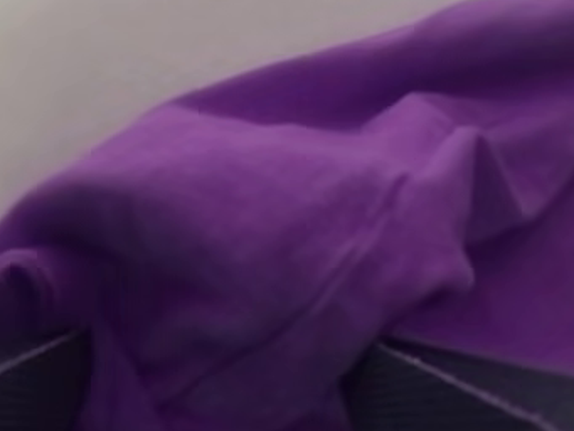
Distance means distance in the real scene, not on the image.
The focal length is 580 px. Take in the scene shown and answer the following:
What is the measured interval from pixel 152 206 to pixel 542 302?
116 mm

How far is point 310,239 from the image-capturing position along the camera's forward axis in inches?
4.06

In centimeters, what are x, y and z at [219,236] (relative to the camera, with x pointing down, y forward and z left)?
(0.4, 10.0, 1.2)

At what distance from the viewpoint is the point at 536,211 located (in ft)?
0.509

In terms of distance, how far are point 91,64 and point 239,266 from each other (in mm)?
80

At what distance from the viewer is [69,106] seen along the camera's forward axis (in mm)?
141

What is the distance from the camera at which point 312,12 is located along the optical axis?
17.1cm

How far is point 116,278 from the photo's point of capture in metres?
0.106

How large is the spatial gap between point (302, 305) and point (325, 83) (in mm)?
69

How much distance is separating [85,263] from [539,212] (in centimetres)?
12.3

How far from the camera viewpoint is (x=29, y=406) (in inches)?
3.00

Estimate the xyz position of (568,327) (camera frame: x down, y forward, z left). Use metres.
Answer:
(0.033, 0.156, -0.084)

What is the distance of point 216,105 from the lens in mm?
139

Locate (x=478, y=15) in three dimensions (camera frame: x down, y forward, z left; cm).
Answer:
(-5.7, 15.6, -5.7)

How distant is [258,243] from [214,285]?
0.011 m

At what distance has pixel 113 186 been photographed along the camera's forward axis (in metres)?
0.100

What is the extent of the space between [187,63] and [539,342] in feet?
0.415

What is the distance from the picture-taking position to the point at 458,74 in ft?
0.513
